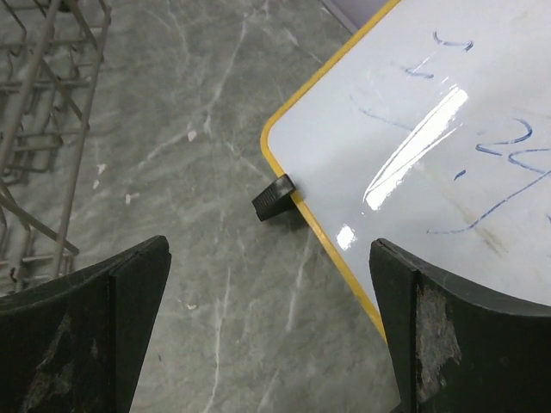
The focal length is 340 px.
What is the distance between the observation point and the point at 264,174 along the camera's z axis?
0.271 meters

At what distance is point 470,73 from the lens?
7.32 inches

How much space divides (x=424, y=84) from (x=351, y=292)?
5.40 inches

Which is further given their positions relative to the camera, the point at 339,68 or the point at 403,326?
the point at 339,68

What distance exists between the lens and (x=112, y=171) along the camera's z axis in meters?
0.274

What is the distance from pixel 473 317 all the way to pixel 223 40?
35.8 cm

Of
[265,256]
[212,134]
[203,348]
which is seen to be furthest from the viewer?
[212,134]

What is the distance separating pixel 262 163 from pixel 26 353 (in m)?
0.224

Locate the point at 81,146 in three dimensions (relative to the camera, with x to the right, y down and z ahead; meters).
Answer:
(-0.159, -0.045, 0.266)

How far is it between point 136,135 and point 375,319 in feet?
0.789

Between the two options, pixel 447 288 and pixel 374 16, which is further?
pixel 374 16

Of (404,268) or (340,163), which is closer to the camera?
(404,268)

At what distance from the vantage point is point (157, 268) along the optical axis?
13.2 centimetres

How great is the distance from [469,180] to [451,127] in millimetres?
31

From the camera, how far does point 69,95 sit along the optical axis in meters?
0.317

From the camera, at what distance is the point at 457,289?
8.8 cm

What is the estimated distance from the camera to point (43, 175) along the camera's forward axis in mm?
271

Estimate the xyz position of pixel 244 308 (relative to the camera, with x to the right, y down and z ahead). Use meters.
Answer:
(-0.024, 0.068, 0.220)

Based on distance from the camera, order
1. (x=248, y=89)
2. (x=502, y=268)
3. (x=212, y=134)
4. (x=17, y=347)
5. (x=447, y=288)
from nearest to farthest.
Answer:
1. (x=17, y=347)
2. (x=447, y=288)
3. (x=502, y=268)
4. (x=212, y=134)
5. (x=248, y=89)

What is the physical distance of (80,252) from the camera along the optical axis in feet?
0.784

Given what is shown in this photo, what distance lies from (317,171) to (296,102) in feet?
0.179

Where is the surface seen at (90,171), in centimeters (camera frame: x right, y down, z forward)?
(-15.6, -2.6, 27.4)

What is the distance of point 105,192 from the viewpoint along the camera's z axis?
0.264 meters
